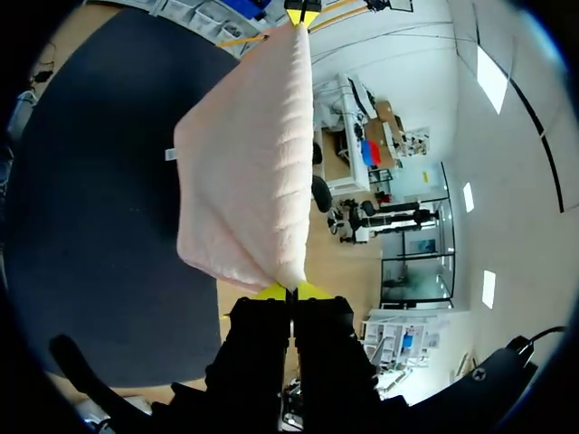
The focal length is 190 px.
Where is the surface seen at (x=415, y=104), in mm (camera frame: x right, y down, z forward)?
(1911, -1737, 2164)

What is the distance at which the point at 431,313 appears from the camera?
2488mm

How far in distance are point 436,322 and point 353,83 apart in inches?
151.73

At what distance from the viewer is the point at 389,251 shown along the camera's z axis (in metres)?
4.353

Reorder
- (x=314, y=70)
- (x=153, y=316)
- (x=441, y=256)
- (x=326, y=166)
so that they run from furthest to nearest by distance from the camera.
(x=441, y=256) > (x=326, y=166) > (x=314, y=70) > (x=153, y=316)

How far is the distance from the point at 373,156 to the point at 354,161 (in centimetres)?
28.2

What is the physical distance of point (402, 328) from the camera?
252.3cm

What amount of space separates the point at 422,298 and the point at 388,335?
5.005ft

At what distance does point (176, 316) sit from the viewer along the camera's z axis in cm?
35.8

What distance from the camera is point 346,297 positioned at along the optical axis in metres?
2.638

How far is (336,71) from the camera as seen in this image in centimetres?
188.9

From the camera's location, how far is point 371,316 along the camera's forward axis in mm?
3283

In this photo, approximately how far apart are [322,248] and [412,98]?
260.1 centimetres

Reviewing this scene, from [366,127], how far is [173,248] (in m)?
2.940

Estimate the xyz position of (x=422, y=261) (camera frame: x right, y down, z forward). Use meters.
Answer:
(3.073, 1.123, 3.730)

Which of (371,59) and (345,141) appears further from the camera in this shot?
(345,141)

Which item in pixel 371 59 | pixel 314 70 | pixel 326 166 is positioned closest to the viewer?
pixel 371 59

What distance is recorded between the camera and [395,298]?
385.8 centimetres

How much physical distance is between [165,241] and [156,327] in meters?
0.219

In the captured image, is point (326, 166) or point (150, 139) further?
point (326, 166)

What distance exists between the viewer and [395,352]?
7.910 ft

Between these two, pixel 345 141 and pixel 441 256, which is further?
pixel 441 256

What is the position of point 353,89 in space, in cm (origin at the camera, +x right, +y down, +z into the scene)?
(67.0, -141.4, 174.4)
